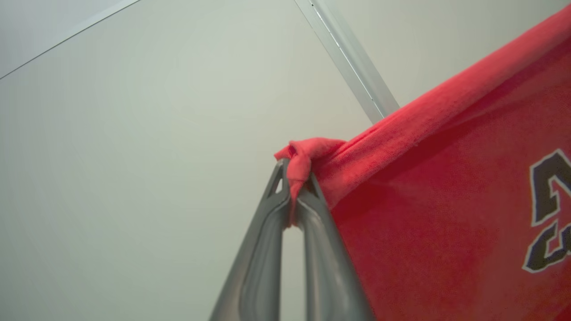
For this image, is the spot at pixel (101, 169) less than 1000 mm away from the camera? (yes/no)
Yes
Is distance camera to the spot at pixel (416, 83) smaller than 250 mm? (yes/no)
No
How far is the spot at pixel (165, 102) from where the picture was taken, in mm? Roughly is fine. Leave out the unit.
460
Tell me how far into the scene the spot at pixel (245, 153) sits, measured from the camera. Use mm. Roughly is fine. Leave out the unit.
462
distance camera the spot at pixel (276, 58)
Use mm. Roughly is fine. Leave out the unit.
481
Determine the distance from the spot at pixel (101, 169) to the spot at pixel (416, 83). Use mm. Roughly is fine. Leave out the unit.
709
